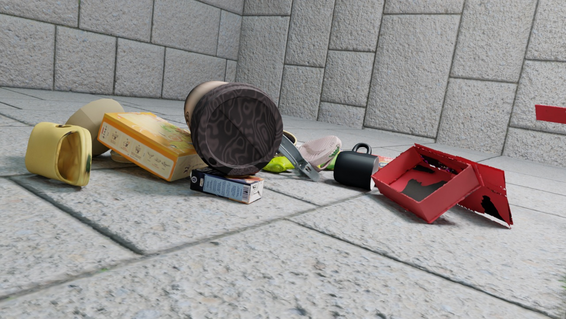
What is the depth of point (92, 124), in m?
0.865
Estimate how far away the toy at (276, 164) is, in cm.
105.7
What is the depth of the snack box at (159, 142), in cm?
87.2
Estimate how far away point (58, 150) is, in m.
0.692
